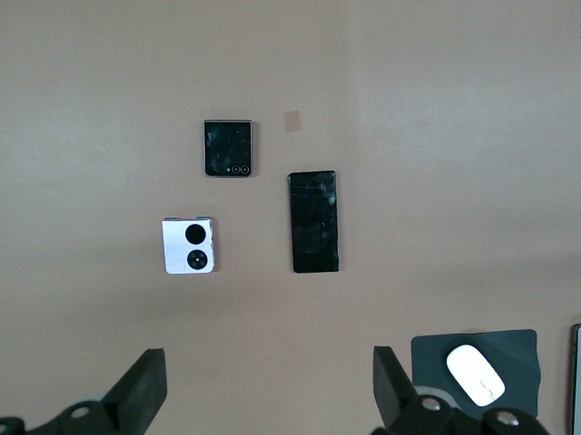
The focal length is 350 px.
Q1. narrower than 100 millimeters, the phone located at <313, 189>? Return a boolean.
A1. true

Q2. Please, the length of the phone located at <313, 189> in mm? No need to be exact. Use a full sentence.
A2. Judging from the image, the phone located at <313, 189> is about 156 millimeters long.

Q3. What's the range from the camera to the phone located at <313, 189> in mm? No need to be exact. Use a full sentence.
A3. The image puts the phone located at <313, 189> at a depth of 541 millimeters.

